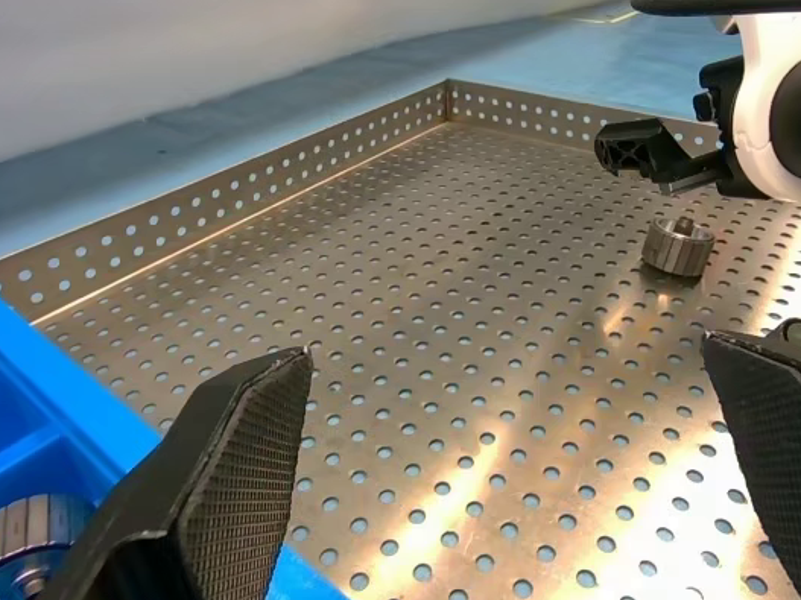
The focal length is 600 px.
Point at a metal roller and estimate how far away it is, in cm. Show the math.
Pixel: (680, 243)
Endpoints: (647, 235), (708, 255)
Span in pixels = sqrt((708 - 647)^2 + (255 - 235)^2) = 64 px
True span ≈ 3.4 cm
Depth = focal length * true span / span in pixels = 600 * 3.4 / 64 = 31.9 cm
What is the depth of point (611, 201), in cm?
40.1
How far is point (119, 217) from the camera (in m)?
0.330
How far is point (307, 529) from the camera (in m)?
0.211
